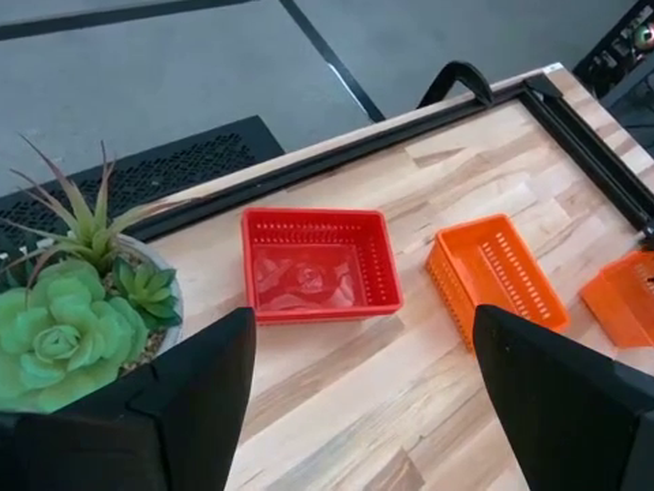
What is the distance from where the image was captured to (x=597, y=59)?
2.67 metres

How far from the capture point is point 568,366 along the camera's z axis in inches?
2.82

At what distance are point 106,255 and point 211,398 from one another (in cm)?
26.3

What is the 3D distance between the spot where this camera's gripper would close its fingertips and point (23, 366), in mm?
240

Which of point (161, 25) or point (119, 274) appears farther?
point (161, 25)

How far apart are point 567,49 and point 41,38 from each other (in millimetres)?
2824

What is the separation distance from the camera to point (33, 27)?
5.216 ft

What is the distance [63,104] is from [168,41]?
0.51m

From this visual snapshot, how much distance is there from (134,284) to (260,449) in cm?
20.4

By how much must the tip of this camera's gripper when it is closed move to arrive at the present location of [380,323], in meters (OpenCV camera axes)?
(0.052, 0.070, 0.396)

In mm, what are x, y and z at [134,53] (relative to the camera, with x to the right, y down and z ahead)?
(-735, -730, 1674)

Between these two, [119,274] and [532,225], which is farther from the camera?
[532,225]

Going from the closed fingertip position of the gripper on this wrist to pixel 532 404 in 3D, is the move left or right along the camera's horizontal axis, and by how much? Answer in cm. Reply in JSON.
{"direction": "right", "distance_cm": 2.9}

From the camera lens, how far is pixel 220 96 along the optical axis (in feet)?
5.59

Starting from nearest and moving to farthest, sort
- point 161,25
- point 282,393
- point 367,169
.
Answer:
point 282,393, point 367,169, point 161,25

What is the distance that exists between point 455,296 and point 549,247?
0.23m

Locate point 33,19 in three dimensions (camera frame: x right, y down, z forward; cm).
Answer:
(-108.0, -82.9, 160.7)

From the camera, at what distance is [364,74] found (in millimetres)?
2041

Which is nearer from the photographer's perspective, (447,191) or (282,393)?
(282,393)

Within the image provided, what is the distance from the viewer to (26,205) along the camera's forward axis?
728 mm

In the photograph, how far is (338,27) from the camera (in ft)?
7.08

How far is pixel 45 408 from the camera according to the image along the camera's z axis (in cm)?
25.5

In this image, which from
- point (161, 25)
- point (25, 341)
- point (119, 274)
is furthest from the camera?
point (161, 25)

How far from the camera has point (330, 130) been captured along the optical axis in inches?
70.52

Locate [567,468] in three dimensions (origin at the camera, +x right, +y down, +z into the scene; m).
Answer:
(0.040, 0.037, 0.072)

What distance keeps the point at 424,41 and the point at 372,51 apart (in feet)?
1.21

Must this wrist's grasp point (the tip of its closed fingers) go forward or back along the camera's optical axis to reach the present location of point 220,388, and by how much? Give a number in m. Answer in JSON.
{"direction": "back", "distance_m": 0.029}
